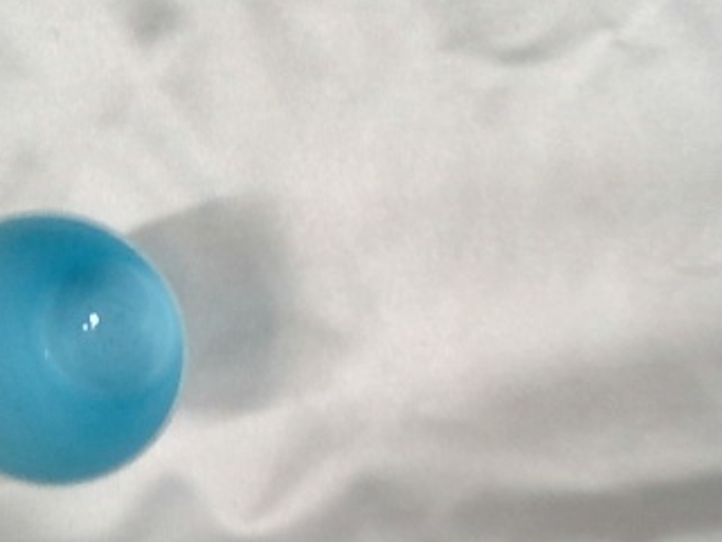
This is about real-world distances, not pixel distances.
Question: Pixel <707, 295> from pixel <421, 131>, distance?
Answer: 121 mm

Question: Estimate the distance from the camera to pixel <606, 16>.
Answer: 325 mm

Question: how far is it pixel <385, 394> to pixel <606, 16>
Answer: 155 mm

Question: does pixel <250, 475> exceed 700 mm in distance from the camera
(yes/no)
Answer: no

Question: what depth is pixel <221, 3> at
Answer: 316 mm

Question: What's the camera depth reading for pixel <10, 356>?
Answer: 242 mm

Question: How far off is pixel <421, 131> from whoever took this picture?
Answer: 321 mm

Question: I want to know how far pixel <385, 394> is from the camera.
Answer: 318 mm

